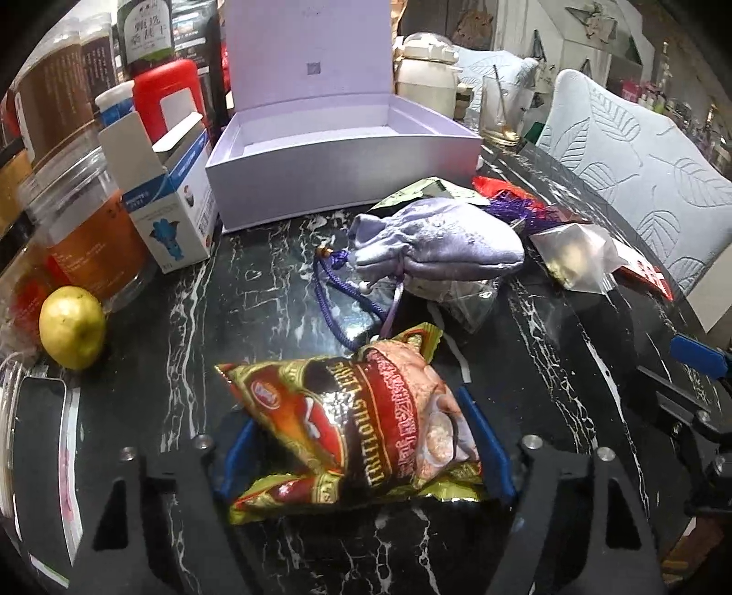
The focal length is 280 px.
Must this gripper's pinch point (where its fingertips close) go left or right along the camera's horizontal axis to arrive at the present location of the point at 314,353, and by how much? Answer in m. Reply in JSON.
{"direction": "left", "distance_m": 0.024}

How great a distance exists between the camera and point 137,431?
100mm

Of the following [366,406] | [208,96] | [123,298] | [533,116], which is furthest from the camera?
[533,116]

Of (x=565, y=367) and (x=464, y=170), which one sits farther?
(x=464, y=170)

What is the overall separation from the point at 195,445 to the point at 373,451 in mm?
54

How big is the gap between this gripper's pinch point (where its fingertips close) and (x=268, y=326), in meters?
0.059

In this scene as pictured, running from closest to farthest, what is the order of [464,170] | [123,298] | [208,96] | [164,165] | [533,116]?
[164,165], [123,298], [464,170], [208,96], [533,116]

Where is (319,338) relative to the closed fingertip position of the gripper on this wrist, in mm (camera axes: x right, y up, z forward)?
(-22, 20, 9)

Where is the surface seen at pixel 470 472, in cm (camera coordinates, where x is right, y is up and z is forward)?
(3.6, -5.5, 7.9)

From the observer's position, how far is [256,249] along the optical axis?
0.182 meters

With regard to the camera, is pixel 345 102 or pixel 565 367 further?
pixel 345 102

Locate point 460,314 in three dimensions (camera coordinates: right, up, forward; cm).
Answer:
(4.9, -0.2, 13.8)

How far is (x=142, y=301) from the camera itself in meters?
0.152

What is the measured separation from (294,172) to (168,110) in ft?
0.492

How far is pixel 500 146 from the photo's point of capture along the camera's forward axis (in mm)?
348

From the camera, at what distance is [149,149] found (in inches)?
4.01

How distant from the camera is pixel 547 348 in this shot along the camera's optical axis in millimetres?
135

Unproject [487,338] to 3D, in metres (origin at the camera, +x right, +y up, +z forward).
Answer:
(0.065, -0.015, 0.140)

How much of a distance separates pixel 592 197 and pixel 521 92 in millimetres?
186

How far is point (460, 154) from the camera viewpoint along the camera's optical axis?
0.648 ft

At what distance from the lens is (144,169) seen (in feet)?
0.357

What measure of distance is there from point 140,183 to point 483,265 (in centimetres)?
18.7

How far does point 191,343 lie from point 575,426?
8.35 inches

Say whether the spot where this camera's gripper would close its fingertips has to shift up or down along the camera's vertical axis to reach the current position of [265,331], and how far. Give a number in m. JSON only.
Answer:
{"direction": "up", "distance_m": 0.023}

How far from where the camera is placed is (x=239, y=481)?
6.4 centimetres

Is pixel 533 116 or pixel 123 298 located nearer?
pixel 123 298

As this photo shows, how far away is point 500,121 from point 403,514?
485mm
